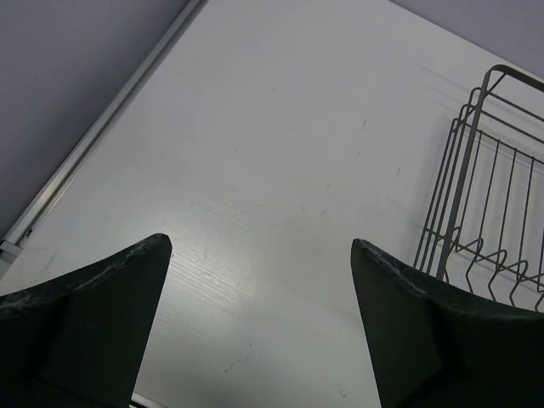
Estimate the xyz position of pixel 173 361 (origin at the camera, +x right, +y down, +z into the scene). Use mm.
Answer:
(-104, 164, 352)

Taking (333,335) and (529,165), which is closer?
(333,335)

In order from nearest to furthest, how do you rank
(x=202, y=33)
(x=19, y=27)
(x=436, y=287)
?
(x=436, y=287), (x=19, y=27), (x=202, y=33)

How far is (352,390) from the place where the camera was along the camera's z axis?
1.221ft

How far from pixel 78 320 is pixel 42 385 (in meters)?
0.01

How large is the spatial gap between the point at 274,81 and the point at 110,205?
0.921 feet

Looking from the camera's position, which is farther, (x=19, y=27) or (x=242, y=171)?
(x=242, y=171)

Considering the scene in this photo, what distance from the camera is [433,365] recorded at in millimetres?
73

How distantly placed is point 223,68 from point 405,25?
0.33m

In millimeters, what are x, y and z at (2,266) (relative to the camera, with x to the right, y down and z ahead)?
(-290, 64, 354)

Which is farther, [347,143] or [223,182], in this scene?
[347,143]

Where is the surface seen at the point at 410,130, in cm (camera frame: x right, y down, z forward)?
(20.8, -11.5, 49.7)

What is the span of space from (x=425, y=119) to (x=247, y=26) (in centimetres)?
30.7

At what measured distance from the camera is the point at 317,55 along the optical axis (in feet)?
1.68

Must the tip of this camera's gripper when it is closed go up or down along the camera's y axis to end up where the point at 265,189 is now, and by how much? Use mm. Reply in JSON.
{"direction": "up", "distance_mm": 40}

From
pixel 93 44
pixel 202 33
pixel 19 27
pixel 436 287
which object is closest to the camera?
pixel 436 287

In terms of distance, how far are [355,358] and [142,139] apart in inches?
14.59

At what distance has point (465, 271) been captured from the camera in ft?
1.44

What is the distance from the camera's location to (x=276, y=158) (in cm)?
44.6

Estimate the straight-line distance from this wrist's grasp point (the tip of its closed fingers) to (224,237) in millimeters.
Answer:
258

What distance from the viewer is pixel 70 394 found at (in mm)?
81

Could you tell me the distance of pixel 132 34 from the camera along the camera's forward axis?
45.8 cm

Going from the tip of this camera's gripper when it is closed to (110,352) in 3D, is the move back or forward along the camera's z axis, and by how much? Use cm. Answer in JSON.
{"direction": "back", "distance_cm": 5.1}

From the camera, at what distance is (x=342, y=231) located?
16.91 inches

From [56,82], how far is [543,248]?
667 millimetres

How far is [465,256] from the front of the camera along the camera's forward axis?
17.57 inches

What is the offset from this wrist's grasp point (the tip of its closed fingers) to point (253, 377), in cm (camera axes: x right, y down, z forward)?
(-1.4, 16.8, 21.0)
